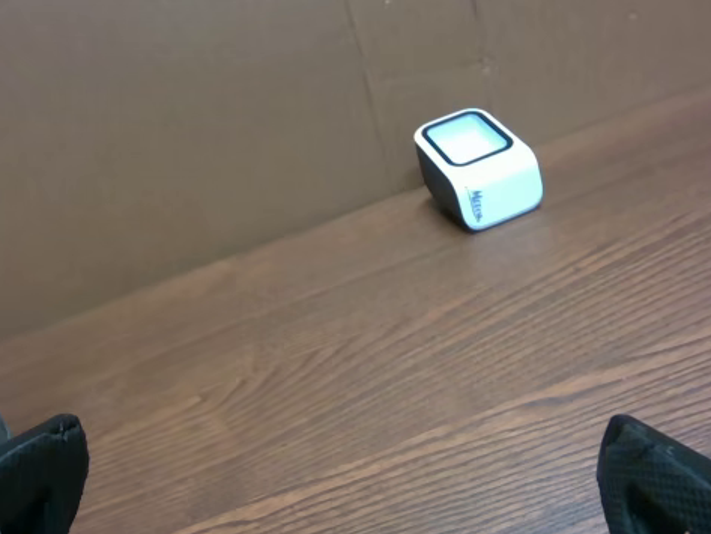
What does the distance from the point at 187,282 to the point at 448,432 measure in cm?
40.4

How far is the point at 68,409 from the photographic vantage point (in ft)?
1.42

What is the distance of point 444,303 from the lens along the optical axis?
1.364 ft

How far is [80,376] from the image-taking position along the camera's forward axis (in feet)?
1.55

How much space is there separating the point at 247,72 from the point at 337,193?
180mm

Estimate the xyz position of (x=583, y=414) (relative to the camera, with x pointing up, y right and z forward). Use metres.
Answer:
(-0.086, 0.133, 0.288)

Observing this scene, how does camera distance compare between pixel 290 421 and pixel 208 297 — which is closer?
pixel 290 421

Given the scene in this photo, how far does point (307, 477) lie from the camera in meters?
0.30

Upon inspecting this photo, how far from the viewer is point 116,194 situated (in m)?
0.58

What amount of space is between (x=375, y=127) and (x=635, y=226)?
1.023 ft

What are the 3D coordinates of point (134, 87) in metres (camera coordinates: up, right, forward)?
(0.201, -0.248, 0.537)

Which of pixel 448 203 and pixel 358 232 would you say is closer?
pixel 448 203

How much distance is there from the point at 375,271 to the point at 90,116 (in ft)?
1.21

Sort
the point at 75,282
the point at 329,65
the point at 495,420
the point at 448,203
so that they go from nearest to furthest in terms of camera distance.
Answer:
the point at 495,420 < the point at 448,203 < the point at 329,65 < the point at 75,282

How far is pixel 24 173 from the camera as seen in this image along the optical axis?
55.0cm

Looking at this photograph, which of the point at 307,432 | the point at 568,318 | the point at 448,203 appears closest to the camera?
the point at 307,432

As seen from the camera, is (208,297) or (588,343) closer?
(588,343)

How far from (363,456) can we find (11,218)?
0.53 metres

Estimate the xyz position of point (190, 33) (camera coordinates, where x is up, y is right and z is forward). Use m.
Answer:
(0.255, -0.181, 0.526)

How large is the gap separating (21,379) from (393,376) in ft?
1.35

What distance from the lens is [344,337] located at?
1.351 feet

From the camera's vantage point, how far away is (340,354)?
39.5cm

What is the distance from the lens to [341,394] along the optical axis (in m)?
0.35
